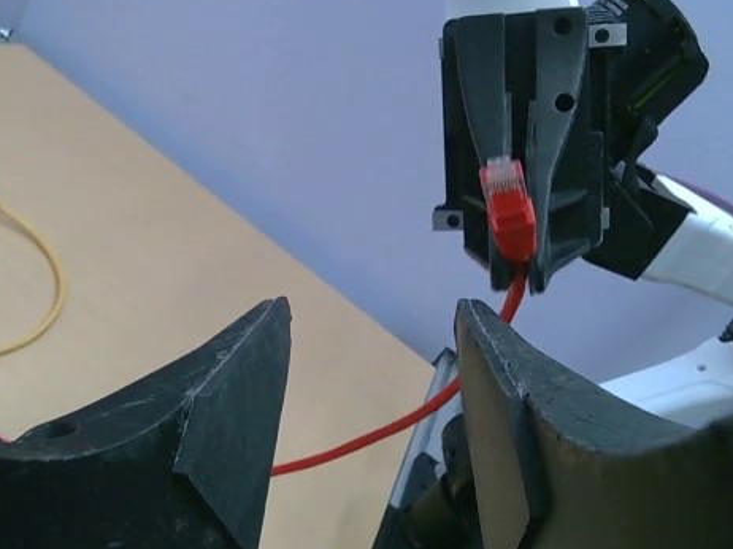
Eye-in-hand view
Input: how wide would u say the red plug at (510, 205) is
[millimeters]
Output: Side to side, the width of the red plug at (510, 205) is about 13 mm.
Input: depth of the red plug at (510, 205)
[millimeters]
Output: The red plug at (510, 205) is at a depth of 183 mm.
